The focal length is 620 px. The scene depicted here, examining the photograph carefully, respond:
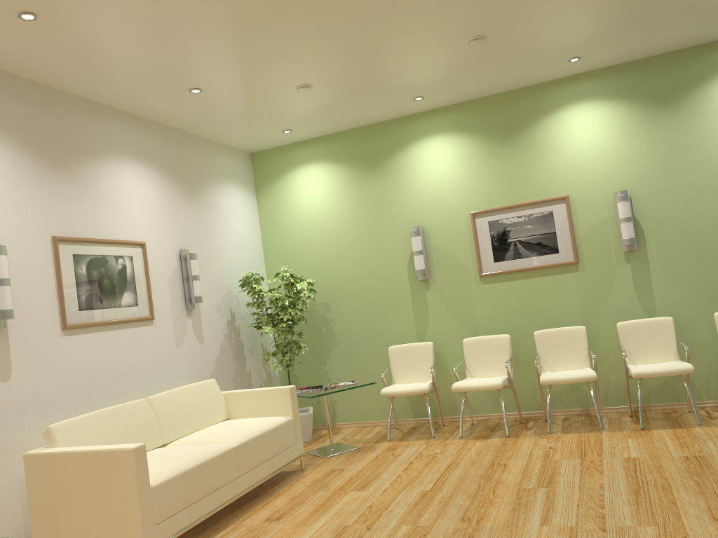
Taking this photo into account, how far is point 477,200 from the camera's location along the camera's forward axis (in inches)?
257

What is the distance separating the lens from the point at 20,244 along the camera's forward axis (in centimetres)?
431

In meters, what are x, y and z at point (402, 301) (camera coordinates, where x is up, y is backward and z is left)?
(-0.36, -6.83, -0.48)

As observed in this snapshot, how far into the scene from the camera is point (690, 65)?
583cm

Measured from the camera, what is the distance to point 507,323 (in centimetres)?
643

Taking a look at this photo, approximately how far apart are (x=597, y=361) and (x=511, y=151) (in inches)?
89.6

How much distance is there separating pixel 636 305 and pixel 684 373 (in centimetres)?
95

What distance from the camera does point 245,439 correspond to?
4682mm

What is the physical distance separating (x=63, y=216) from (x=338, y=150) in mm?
3275

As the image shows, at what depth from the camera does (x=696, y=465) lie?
165 inches

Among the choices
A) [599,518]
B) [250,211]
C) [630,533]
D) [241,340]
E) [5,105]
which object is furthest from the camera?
[250,211]

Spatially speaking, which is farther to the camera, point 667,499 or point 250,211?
point 250,211

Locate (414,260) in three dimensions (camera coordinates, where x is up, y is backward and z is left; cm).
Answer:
(9, -665, -60)

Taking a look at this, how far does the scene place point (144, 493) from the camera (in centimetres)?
361

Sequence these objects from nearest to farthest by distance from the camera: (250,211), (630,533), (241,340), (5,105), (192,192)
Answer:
(630,533)
(5,105)
(192,192)
(241,340)
(250,211)

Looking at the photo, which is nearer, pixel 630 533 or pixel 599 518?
pixel 630 533

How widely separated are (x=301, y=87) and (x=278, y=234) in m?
2.29

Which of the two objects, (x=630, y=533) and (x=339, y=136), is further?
(x=339, y=136)

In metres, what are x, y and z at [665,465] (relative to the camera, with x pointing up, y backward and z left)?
(-1.36, -4.29, -2.11)

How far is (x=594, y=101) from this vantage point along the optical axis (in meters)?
6.13

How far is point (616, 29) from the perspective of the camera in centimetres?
515

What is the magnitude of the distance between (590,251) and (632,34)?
2007mm

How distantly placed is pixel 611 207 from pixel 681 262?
82 cm
